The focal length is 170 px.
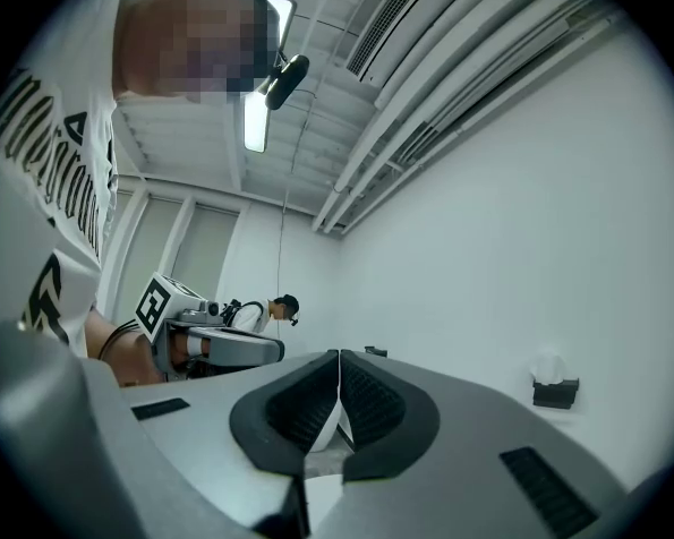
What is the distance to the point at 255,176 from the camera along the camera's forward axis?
195.9cm

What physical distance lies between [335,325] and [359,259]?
0.932m

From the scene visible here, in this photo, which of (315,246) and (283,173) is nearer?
(283,173)

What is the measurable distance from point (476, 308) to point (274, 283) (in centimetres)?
203.8

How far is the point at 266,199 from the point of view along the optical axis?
7.055ft

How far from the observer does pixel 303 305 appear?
2.161 m

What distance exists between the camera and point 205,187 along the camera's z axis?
74.72 inches

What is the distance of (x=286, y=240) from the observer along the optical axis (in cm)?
231.3

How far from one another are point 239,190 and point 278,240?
2.805 ft

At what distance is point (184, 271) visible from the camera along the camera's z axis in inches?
70.74

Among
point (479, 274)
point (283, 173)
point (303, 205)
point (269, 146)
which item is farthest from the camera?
point (303, 205)

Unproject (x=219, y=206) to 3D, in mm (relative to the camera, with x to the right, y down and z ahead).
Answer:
(-1731, -917, 2138)

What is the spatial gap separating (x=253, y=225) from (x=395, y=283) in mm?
1969

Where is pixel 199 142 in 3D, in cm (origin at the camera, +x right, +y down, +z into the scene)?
(-159.6, -147.1, 138.3)

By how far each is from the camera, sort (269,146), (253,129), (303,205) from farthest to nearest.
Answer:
(303,205) → (269,146) → (253,129)

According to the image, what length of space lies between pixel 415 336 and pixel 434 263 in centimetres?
48.8

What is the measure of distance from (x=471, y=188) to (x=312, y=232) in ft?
6.810

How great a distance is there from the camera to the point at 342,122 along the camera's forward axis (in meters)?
1.239

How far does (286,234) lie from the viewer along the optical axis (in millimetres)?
2338

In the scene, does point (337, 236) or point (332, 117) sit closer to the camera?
point (332, 117)

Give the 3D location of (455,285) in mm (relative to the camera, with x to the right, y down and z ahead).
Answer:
(648, 91, 818)

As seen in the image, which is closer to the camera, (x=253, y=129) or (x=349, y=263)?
(x=253, y=129)

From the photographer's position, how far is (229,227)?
2163 mm
